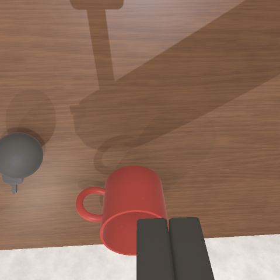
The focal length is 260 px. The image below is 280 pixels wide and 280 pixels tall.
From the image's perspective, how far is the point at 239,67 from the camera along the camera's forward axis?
30.9cm

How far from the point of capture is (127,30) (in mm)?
281

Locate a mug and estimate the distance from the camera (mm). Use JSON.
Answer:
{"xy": [124, 198], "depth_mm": 327}

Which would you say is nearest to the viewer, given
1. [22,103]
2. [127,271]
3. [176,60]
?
[176,60]

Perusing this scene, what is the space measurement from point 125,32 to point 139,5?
0.030 metres

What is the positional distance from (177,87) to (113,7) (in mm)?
114

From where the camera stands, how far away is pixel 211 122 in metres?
0.347

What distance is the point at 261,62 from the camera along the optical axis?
306mm

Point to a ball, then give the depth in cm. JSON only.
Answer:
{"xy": [17, 155], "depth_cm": 30.1}

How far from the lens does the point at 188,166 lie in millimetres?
386

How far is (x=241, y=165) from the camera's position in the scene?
0.390 meters

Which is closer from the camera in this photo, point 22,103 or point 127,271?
point 22,103

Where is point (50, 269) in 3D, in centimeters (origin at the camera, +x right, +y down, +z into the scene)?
(-27.4, 39.7, 80.6)

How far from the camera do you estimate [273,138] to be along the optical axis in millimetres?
365

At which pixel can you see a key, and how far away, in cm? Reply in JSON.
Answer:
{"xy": [13, 183], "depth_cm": 38.4}

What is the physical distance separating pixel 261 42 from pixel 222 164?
17.5 centimetres

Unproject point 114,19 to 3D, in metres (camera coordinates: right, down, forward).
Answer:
(-0.027, -0.126, 0.275)

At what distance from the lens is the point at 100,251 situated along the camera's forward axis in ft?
2.807

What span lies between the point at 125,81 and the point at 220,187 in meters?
0.228
